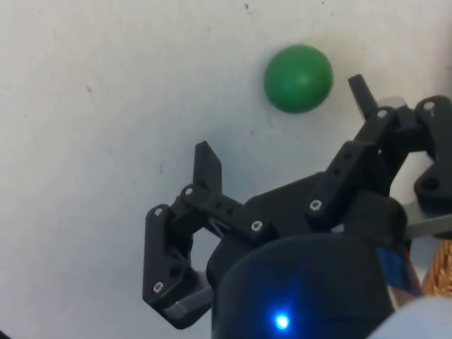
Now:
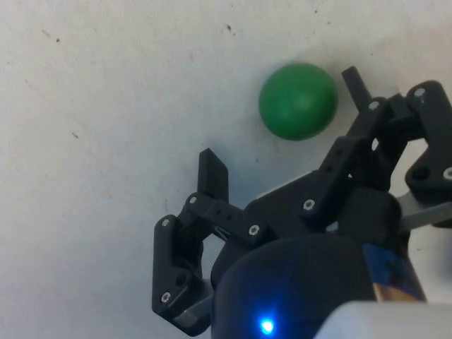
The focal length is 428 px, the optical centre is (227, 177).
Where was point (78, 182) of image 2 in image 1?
[85, 135]
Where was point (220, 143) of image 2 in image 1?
[222, 113]
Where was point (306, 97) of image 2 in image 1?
[307, 75]
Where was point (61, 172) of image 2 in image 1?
[72, 124]
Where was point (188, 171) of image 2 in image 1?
[189, 135]
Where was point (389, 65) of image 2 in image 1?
[379, 58]
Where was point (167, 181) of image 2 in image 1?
[168, 143]
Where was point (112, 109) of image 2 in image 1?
[130, 69]
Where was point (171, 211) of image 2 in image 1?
[168, 172]
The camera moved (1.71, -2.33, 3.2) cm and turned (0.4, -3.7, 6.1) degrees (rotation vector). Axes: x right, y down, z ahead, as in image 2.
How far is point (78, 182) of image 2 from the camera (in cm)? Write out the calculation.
Same point in image 1: (85, 135)
Lens distortion: small
Corrected for the turn = (85, 135) rotated by (-0.4, 3.7, -6.1) degrees = (112, 152)
Disparity in x = 112 - 78 = 34 px
Pixels from centre = 112 - 227 = -115 px
Depth = (focal length · move right - pixels from centre · move ahead) / disparity = (428 · 1.71 - (-115) · 3.2) / 34 = (731.88 - (-368)) / 34 = 1099.88 / 34 = 32.3 cm
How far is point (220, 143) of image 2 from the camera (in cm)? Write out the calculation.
Same point in image 1: (222, 113)
Lens distortion: small
Corrected for the turn = (222, 113) rotated by (-0.4, 3.7, -6.1) degrees = (243, 115)
Disparity in y = 115 - 143 = -28 px
Pixels from centre = 115 - 177 = -62 px
Depth = (focal length · move down - pixels from centre · move ahead) / disparity = (428 · (-2.33) - (-62) · 3.2) / (-28) = (-997.24 - (-198.4)) / (-28) = -798.84 / (-28) = 28.5 cm
